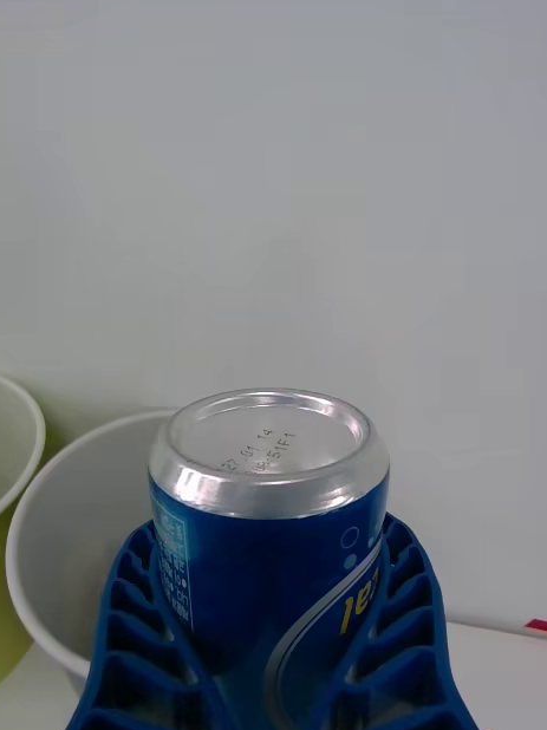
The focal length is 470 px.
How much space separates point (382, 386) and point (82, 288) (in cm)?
22.9

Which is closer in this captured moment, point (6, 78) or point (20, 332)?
point (6, 78)

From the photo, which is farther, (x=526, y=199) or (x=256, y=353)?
(x=256, y=353)

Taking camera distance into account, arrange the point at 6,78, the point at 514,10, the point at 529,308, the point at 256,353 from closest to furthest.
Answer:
the point at 514,10 < the point at 6,78 < the point at 529,308 < the point at 256,353

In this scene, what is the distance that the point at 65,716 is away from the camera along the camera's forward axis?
38.8cm

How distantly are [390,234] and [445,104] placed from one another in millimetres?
72

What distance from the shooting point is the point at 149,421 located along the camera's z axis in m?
0.38

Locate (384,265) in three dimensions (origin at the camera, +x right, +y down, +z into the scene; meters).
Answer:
(0.070, -0.063, 0.294)

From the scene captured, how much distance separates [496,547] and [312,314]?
302mm

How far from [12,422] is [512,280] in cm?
38.8

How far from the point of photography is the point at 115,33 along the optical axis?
9.54 inches

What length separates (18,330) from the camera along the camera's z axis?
357mm

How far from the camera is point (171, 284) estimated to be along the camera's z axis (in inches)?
12.55

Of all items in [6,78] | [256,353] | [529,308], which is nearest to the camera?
[6,78]

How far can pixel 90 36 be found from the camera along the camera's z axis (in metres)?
0.24

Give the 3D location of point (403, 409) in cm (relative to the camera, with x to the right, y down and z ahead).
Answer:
(10.0, 3.4, 35.7)

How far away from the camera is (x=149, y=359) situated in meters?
0.36

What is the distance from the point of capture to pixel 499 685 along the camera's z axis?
465mm

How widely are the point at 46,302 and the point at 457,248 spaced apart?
11.25 inches

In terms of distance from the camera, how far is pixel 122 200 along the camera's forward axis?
0.950 ft

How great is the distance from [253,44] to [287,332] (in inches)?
6.70

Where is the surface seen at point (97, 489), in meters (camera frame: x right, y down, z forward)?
(-0.133, 0.095, 0.348)

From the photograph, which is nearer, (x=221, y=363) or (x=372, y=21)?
(x=372, y=21)
